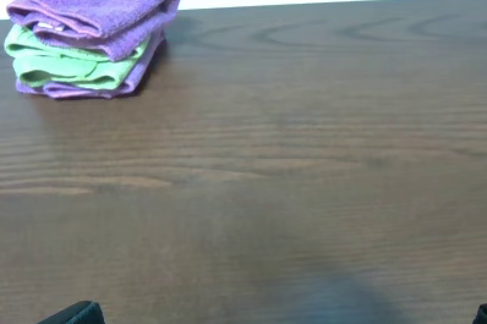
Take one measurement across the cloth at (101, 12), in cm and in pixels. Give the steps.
Physical size ≈ 15.9 cm
Endpoints: (7, 12), (175, 12)
Apparent size = 175 − 7 = 168 px
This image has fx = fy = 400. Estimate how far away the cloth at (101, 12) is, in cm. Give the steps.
Depth = focal length × physical size ÷ apparent size = 400 × 15.9 ÷ 168 = 37.9 cm
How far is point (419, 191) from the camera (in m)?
0.31
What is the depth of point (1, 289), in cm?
25.1
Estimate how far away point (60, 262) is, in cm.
26.6
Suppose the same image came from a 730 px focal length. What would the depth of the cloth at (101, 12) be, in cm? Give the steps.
Depth = focal length × physical size ÷ apparent size = 730 × 15.9 ÷ 168 = 69.1 cm
